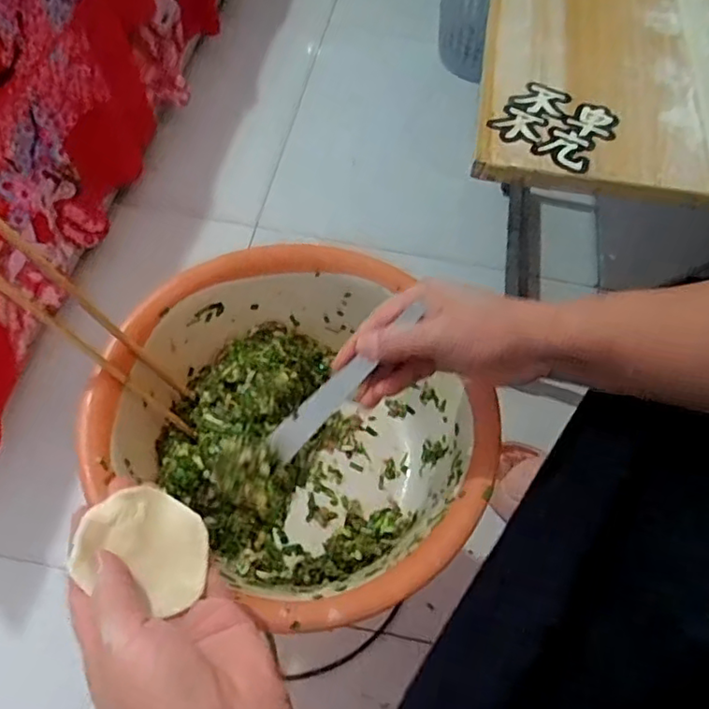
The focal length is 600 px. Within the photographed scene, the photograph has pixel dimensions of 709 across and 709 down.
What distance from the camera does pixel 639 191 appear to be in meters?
0.40

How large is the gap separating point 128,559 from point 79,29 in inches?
30.98

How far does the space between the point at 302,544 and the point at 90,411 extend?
196mm

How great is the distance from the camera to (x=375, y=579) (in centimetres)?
38.7

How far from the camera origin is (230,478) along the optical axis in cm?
37.7

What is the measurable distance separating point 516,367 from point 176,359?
0.928 feet

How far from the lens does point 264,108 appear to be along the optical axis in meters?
1.59

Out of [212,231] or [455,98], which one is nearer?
[212,231]

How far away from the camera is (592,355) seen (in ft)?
1.19

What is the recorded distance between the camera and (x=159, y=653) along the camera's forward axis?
24.9cm

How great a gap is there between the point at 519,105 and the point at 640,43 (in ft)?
0.46

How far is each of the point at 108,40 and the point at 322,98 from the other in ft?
2.58

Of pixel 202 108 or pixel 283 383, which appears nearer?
pixel 283 383

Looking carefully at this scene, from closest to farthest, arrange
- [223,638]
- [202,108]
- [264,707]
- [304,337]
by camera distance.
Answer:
[264,707] → [223,638] → [304,337] → [202,108]

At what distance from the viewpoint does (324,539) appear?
494 millimetres

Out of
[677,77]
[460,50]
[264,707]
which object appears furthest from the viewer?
[460,50]

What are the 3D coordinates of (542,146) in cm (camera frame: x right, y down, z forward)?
(12.9, -14.3, 41.5)

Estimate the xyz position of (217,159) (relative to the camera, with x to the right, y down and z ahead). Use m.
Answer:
(-0.360, -0.513, 1.591)

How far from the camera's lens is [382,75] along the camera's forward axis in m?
1.55

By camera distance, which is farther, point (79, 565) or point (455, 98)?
point (455, 98)

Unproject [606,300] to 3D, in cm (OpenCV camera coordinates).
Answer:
(15.1, -3.2, 36.2)

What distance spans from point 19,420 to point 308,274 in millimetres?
530

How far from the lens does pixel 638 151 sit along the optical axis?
415mm
